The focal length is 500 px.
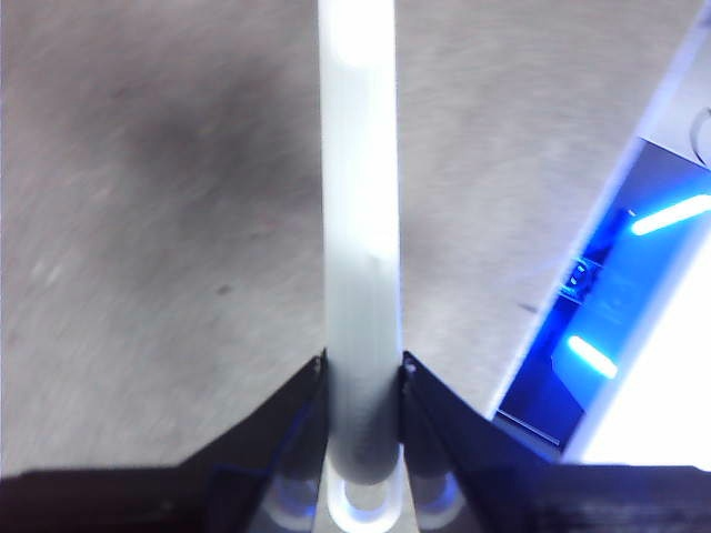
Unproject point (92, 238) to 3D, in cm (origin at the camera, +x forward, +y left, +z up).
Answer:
(27.7, 14.8, 1.6)

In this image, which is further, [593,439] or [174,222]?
[174,222]

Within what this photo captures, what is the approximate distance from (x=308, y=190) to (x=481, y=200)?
0.089 m

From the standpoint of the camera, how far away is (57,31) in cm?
27.8

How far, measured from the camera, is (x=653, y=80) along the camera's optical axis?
243 mm

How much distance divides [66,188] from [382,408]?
0.247 m

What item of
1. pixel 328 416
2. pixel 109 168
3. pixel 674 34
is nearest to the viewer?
pixel 328 416

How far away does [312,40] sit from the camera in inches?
10.32

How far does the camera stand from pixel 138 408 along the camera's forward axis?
10.82 inches

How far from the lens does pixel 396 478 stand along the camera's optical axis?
0.121 metres

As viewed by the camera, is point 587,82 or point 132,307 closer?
point 587,82

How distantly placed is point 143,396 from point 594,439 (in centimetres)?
23.4

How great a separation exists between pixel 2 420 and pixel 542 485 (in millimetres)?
327

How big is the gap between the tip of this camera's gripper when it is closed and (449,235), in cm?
14.6

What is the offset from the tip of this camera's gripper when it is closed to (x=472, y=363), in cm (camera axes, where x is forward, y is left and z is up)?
(13.1, -5.4, -1.9)

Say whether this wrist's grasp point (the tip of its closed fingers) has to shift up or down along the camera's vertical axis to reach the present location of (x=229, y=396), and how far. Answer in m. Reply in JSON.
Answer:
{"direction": "down", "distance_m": 0.039}

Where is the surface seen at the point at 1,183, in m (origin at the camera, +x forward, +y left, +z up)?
(0.284, 0.203, 0.047)

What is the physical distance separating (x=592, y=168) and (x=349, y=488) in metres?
0.197

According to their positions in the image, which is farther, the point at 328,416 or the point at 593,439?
the point at 593,439

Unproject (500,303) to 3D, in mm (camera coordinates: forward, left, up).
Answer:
(252, -68, -18)

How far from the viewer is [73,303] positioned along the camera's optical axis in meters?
0.279

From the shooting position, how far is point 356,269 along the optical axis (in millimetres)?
112

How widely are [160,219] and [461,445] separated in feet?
0.764

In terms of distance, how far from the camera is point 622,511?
0.052 m

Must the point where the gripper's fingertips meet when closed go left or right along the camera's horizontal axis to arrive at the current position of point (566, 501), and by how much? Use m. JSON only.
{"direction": "right", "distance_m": 0.020}

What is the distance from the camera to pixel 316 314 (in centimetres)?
26.4

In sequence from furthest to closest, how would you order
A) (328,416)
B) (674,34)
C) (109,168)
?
(109,168) > (674,34) > (328,416)
